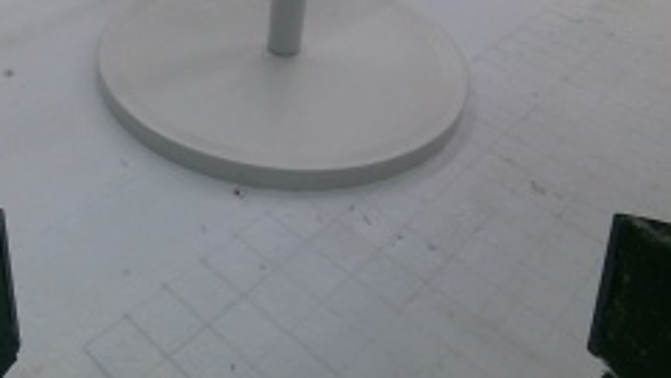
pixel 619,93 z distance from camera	38.8 cm
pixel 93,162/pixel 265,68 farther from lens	Pixel 265,68
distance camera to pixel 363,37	37.0 cm
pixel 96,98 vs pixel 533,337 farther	Pixel 96,98
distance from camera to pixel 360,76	33.9 cm
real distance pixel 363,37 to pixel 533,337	20.3 cm
